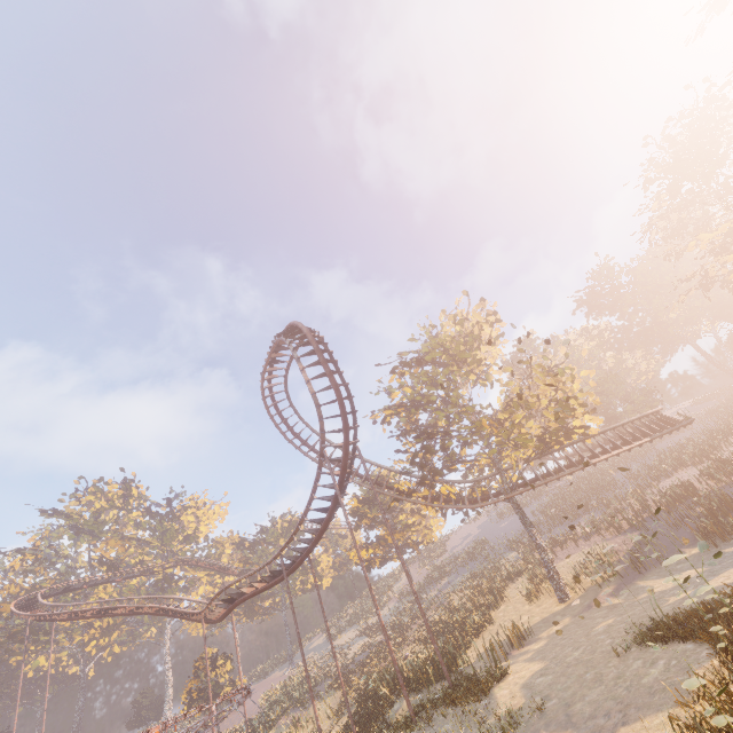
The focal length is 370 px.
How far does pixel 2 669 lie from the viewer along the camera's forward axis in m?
58.2

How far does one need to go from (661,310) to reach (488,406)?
2490 inches

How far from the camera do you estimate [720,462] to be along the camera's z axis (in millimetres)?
26844

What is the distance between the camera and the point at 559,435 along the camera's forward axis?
2328cm

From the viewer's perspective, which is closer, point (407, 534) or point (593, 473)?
point (407, 534)

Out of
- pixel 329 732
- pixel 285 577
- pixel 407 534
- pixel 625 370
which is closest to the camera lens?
pixel 285 577

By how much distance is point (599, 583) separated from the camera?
21469mm

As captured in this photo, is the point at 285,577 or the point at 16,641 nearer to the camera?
the point at 285,577

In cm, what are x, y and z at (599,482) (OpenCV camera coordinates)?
(2949, 1471, 4638)

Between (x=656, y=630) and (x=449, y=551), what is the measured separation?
5624 centimetres

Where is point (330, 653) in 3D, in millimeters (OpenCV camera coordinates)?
(-4654, 37012, 47281)

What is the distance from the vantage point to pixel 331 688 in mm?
31484

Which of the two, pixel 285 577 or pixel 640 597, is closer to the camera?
pixel 640 597

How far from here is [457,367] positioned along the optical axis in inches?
1094

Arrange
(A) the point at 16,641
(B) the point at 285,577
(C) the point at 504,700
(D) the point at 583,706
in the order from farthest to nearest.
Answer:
(A) the point at 16,641
(B) the point at 285,577
(C) the point at 504,700
(D) the point at 583,706

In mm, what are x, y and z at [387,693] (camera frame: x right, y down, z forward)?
(1081, 16687, 18703)

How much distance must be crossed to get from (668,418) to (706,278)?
1820 centimetres

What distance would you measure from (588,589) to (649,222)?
37.9m

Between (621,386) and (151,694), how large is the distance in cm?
8077

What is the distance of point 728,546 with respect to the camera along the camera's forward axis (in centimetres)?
1736

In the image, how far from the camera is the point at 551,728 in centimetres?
952

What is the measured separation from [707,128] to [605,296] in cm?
3872

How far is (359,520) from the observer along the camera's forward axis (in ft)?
154
